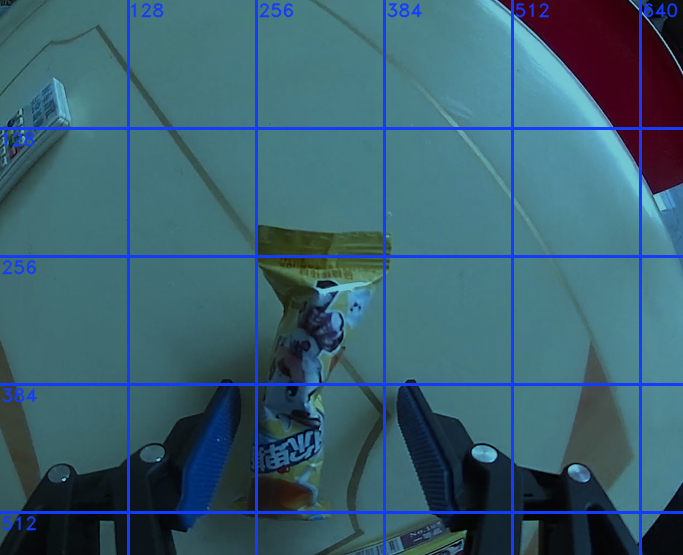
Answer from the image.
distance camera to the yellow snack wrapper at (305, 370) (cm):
8.8
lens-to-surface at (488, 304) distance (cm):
13.7
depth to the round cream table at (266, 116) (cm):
13.9
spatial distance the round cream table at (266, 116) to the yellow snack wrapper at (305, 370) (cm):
11.3
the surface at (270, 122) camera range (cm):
13.9
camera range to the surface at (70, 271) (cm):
12.7
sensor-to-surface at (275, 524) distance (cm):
12.0
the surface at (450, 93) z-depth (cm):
14.6
